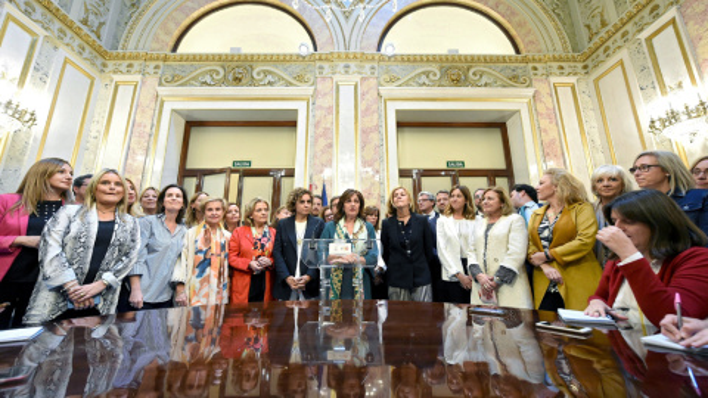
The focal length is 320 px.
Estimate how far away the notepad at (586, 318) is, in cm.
106.7
